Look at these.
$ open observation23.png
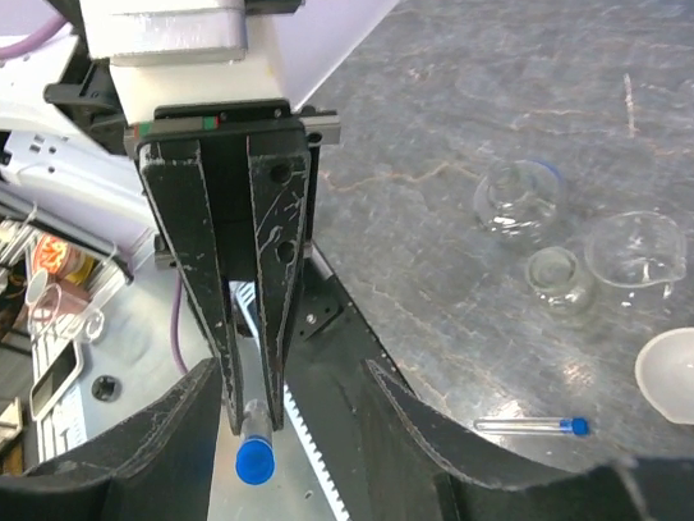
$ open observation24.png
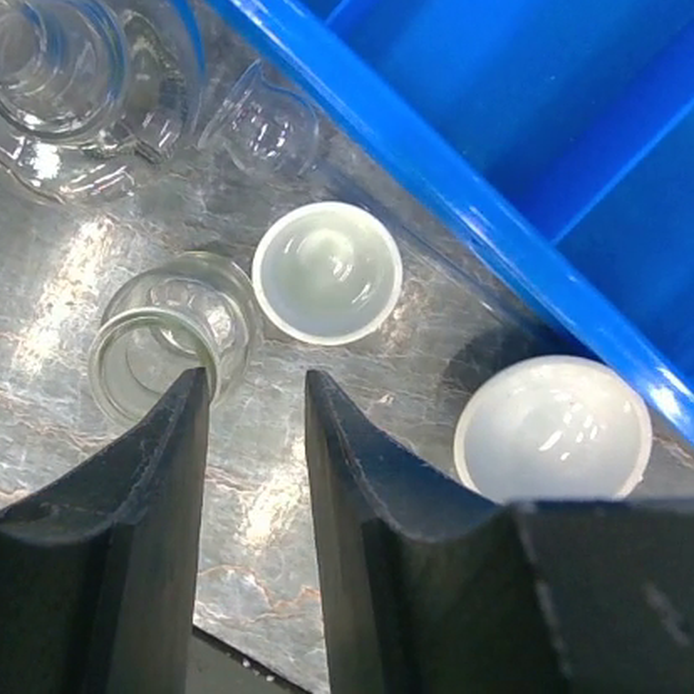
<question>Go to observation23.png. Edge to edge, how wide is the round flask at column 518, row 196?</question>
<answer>Roughly 8.1 centimetres.</answer>
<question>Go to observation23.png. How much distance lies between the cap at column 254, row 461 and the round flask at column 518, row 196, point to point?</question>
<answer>Around 41.1 centimetres, point to point.</answer>
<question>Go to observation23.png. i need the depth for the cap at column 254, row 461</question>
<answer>The camera is 16.3 centimetres from the cap at column 254, row 461.</answer>
